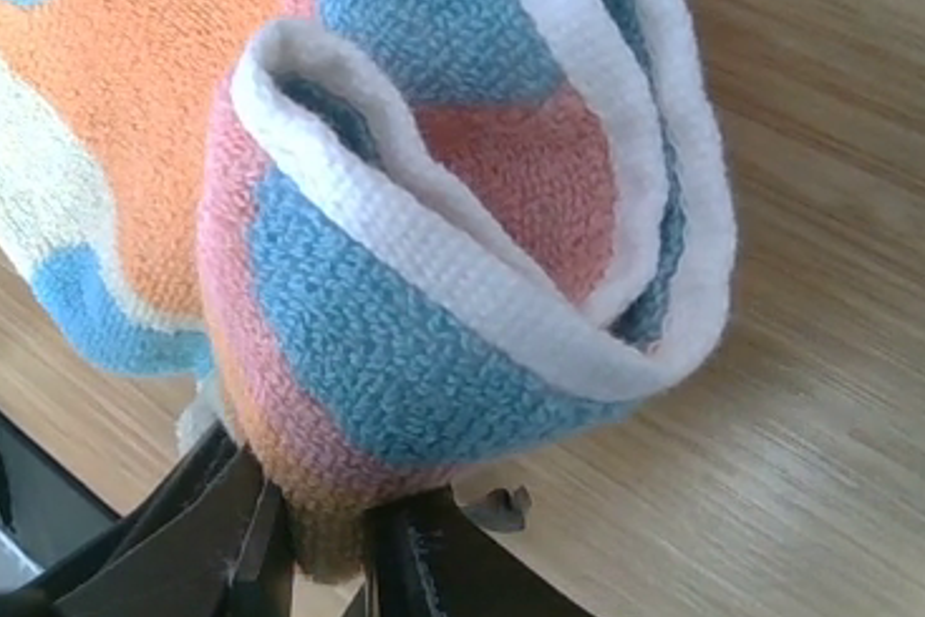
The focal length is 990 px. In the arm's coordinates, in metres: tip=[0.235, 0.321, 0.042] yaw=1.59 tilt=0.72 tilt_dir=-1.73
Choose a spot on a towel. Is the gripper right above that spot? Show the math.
Towel: pixel (281, 26)
Where the gripper would land: (445, 341)
Error right in the picture ~ -0.004 m
Error up in the picture ~ 0.067 m
Picture right, in the arm's axes = (cos(yaw), sin(yaw)) = (cos(1.59), sin(1.59)) = (-0.019, 1.000)
Picture up, in the arm's axes = (-sin(yaw), cos(yaw)) = (-1.000, -0.019)
Move = error right * picture right + error up * picture up = -0.004 * (-0.019, 1.000) + 0.067 * (-1.000, -0.019) = (-0.067, -0.005) m
Target = tip + move = (0.235, 0.321) + (-0.067, -0.005) = (0.168, 0.316) m
Distance to move = sqrt((-0.067)**2 + (-0.005)**2) = 0.067 m
Lined up (within 0.02 m)? 0.067 >= 0.02, so no
